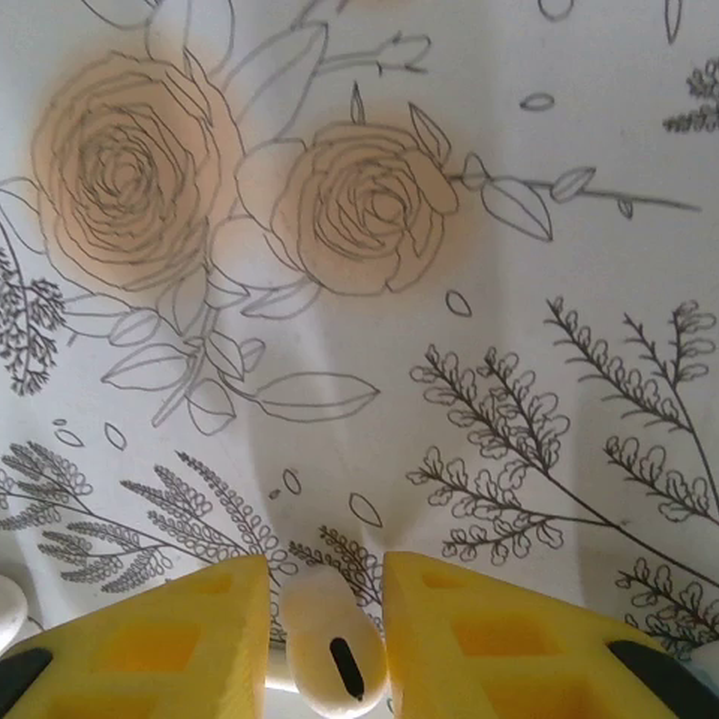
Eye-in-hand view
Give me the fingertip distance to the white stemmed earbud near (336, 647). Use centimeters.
1.0 centimeters
